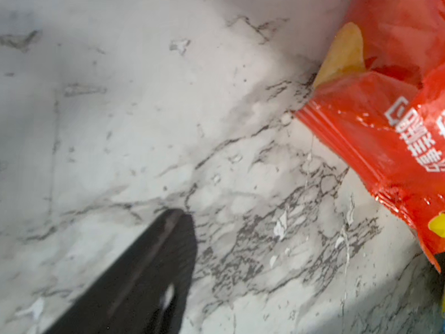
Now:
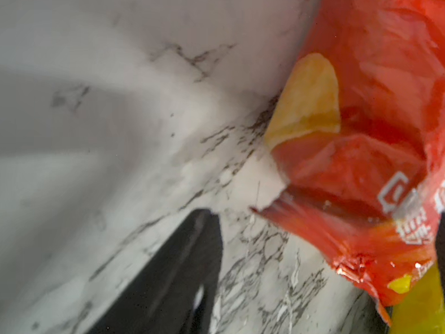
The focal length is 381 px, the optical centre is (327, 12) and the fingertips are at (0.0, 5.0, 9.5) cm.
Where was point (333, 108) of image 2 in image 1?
[359, 60]
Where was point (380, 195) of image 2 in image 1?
[387, 113]
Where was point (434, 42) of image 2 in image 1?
[443, 6]
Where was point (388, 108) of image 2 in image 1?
[398, 55]
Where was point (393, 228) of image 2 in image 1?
[404, 144]
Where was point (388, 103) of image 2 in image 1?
[398, 51]
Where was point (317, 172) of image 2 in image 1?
[339, 92]
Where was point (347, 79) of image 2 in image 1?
[369, 37]
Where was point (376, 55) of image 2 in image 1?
[392, 18]
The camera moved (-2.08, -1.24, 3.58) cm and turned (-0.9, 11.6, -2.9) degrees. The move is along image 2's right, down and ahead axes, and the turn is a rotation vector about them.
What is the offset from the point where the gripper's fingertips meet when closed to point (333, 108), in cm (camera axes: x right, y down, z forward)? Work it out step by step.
In image 1: (359, 60)
Lens distortion: small
Corrected for the turn = (359, 60) rotated by (0.9, -11.6, 2.9) degrees = (279, 54)
Parallax in x = 279 - 333 = -54 px
Pixels from centre = 279 - 327 = -48 px
Depth = (focal length * move right - pixels from centre * move ahead) / parallax = (381 * (-2.08) - (-48) * 3.58) / (-54) = (-792.48 - (-171.84)) / (-54) = -620.64 / (-54) = 11.5 cm
Right of the camera: about 0.2 cm
Down from the camera: about 2.7 cm
Offset = (right, down, depth) - fingertips = (0.2, 2.7, 11.5) - (0.0, 5.0, 9.5) = (0.2, -2.3, 2.0) cm
Between the fingers? no
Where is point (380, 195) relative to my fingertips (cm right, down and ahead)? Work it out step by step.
In image 1: (387, 113)
Lens distortion: small
Corrected for the turn = (387, 113) rotated by (0.9, -11.6, 2.9) degrees = (304, 107)
Parallax in y = 107 - 195 = -88 px
Pixels from centre = 107 - 12 = 95 px
Depth = (focal length * move down - pixels from centre * move ahead) / parallax = (381 * (-1.24) - 95 * 3.58) / (-88) = (-472.44 - 340.1) / (-88) = -812.54 / (-88) = 9.2 cm
Right of the camera: about 1.3 cm
Down from the camera: about 4.2 cm
Offset = (right, down, depth) - fingertips = (1.3, 4.2, 9.2) - (0.0, 5.0, 9.5) = (1.3, -0.8, -0.3) cm
Between the fingers? yes
